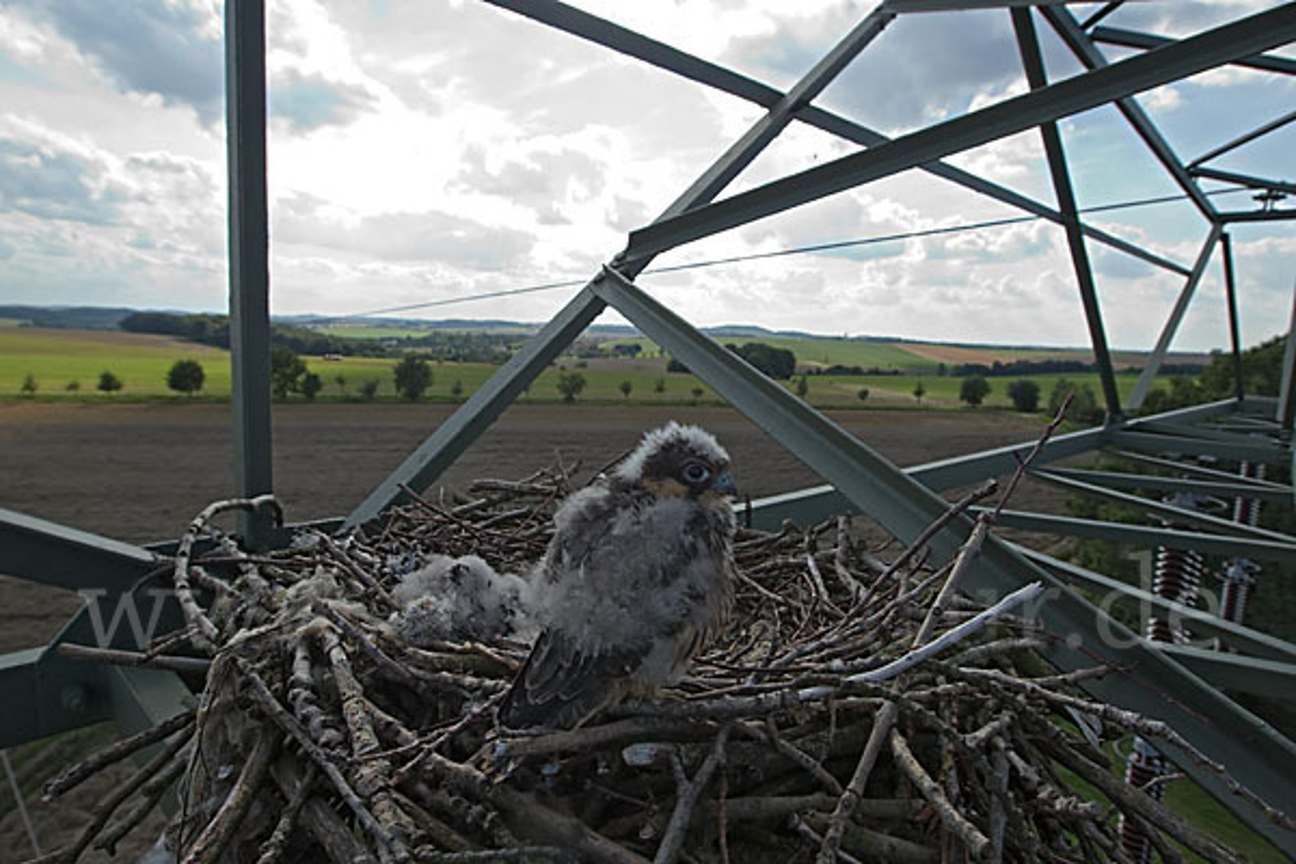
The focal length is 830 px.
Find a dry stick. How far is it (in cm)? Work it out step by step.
Location: (597, 737)
Opposite edges: (491, 752), (705, 731)
Size in the image = sqrt((705 - 491)^2 + (752 - 731)^2) = 215 px
Real size ≈ 14.0 cm
Depth = focal length * real size / size in the image = 830 * 14.0 / 215 = 54.0 cm
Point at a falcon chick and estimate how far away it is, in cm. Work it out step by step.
Location: (629, 582)
Opposite edges: (547, 726), (711, 437)
Size in the image = sqrt((711 - 547)^2 + (726 - 437)^2) = 332 px
Real size ≈ 23.5 cm
Depth = focal length * real size / size in the image = 830 * 23.5 / 332 = 58.8 cm
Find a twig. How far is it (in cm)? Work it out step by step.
Location: (132, 657)
Opposite edges: (57, 649), (210, 666)
Size in the image = sqrt((210 - 57)^2 + (666 - 649)^2) = 154 px
Real size ≈ 12.1 cm
Depth = focal length * real size / size in the image = 830 * 12.1 / 154 = 65.2 cm
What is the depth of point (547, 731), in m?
0.532
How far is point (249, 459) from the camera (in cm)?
89.4
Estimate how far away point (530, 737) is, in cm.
52.1
